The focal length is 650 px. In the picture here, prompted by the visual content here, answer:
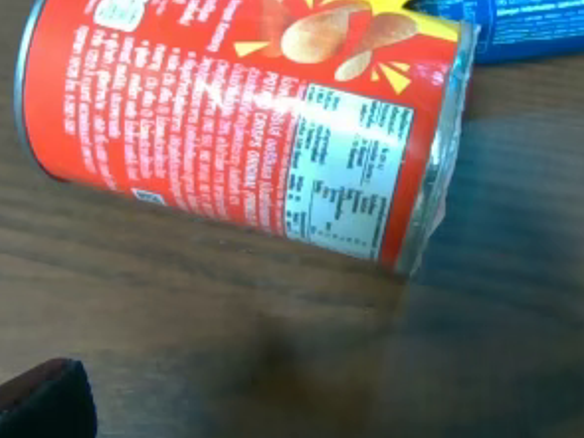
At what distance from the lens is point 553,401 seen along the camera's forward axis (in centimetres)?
17.5

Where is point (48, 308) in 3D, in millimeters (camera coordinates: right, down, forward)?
(-67, 24, 193)

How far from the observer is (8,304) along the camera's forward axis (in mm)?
194

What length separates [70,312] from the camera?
192mm

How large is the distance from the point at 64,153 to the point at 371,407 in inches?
4.05

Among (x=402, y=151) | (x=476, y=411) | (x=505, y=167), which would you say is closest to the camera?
(x=402, y=151)

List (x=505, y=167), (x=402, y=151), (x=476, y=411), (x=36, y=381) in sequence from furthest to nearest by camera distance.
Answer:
(x=505, y=167)
(x=476, y=411)
(x=402, y=151)
(x=36, y=381)

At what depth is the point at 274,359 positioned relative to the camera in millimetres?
184

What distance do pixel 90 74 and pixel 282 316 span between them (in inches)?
3.27

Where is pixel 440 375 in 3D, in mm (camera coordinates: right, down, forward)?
(42, 44, 179)

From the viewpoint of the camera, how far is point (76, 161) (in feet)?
0.550

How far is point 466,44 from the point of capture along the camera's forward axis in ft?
0.472

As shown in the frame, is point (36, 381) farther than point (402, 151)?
No

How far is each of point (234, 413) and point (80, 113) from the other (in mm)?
86

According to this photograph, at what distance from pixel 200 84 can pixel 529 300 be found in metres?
0.113

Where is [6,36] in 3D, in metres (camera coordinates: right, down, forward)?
(-0.098, -0.064, 0.235)

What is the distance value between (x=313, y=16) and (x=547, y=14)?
0.096 meters

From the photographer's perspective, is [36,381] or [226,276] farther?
[226,276]

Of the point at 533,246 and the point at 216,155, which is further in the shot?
the point at 533,246

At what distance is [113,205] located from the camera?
206mm

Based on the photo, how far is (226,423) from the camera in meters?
0.178

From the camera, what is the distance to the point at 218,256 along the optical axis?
197 mm

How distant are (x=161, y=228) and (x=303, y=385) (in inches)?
2.51
